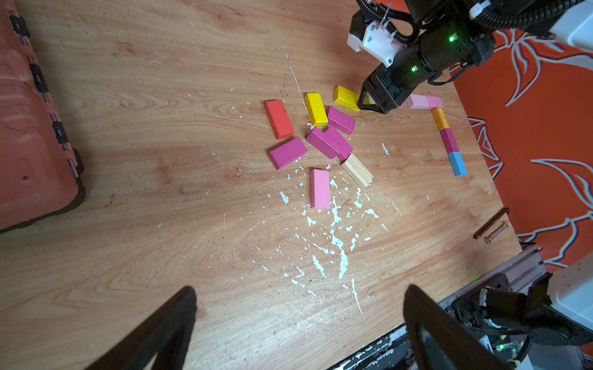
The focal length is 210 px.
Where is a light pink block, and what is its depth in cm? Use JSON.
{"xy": [320, 176], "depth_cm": 34.4}
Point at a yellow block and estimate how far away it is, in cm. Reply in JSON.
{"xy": [344, 96], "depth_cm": 42.0}
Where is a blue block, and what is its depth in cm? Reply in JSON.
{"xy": [458, 163], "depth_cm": 50.7}
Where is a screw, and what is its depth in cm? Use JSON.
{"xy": [503, 226], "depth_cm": 52.7}
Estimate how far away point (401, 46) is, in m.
0.343
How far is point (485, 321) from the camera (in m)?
0.406
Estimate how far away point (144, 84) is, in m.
0.289
